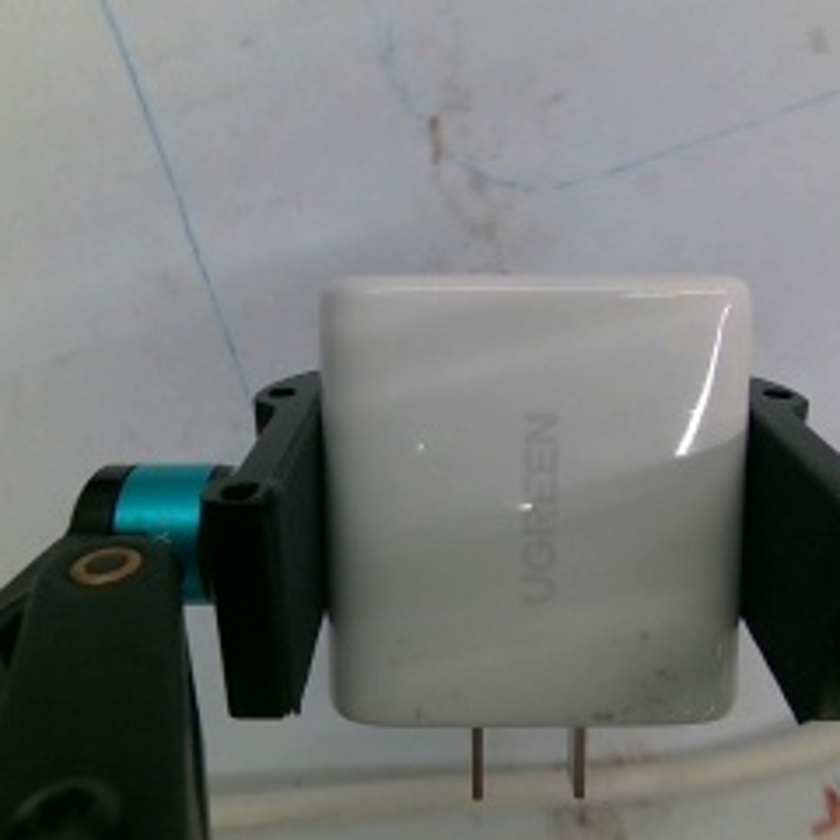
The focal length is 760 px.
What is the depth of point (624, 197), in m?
0.165
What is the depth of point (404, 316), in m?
0.091
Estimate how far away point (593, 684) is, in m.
0.093
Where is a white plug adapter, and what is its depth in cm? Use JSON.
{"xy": [533, 397], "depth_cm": 9.0}
